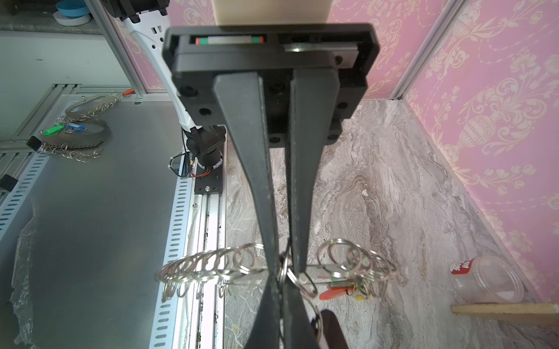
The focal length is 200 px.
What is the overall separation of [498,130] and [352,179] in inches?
15.94

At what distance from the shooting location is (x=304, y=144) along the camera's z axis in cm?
8.5

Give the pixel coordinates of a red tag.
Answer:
(332,293)

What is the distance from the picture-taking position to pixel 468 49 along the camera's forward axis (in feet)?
1.97

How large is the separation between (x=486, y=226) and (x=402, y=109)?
0.46 m

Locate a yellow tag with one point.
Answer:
(360, 297)

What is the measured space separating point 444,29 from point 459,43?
0.07m

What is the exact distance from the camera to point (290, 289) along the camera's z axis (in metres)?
0.08

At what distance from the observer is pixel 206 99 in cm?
9.7

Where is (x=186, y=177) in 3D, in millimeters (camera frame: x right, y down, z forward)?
(-259, 18, 537)

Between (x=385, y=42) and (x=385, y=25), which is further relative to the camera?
(x=385, y=42)

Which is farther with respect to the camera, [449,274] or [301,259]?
[449,274]

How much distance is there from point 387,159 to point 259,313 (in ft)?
2.22

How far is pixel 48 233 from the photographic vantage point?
0.43 metres

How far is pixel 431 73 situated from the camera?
72.7 centimetres

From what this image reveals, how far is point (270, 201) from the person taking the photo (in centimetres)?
8.3

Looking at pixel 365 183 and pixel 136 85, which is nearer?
pixel 365 183

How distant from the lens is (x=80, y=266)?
405 mm

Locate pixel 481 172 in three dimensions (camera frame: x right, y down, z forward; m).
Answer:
(0.594, 0.008, 0.581)
